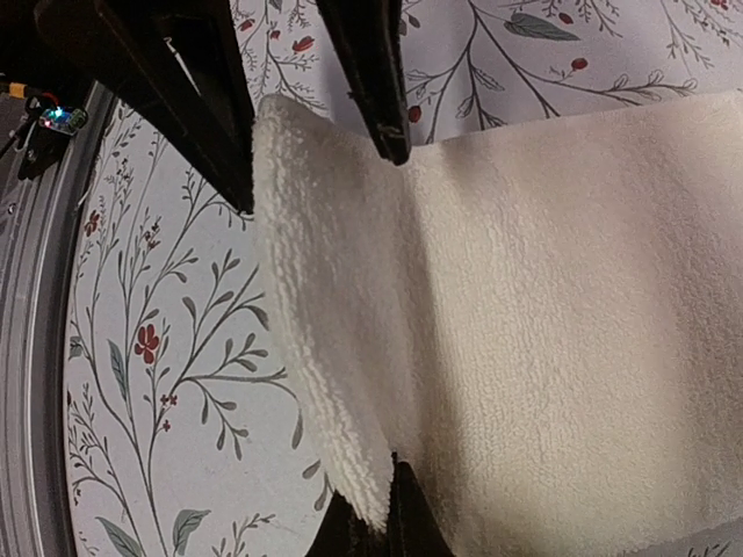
Operator: Within 3.2 centimeters, is the end effector aimed at the cream terry towel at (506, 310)? (yes/no)
Robot: No.
Operator: How far forward along the gripper's axis does the cream terry towel sit relative to the gripper's fingertips in centimetres? Just the number.
Robot: 3
